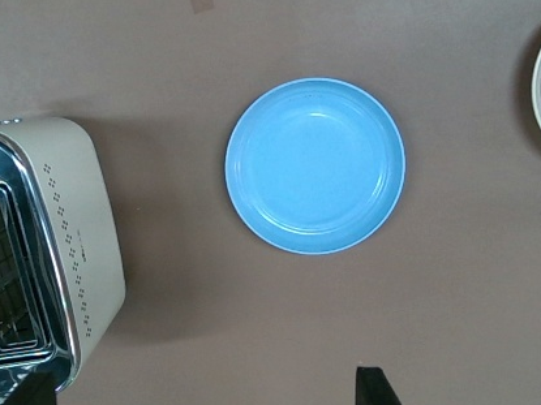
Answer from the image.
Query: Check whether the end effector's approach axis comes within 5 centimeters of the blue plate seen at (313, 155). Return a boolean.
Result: false
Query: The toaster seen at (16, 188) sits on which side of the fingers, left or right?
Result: left
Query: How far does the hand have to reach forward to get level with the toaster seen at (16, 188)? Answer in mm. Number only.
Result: 253
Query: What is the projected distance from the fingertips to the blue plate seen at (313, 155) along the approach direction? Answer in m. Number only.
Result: 0.418
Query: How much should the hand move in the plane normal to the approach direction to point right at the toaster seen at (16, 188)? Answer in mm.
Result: left by 175 / up by 40
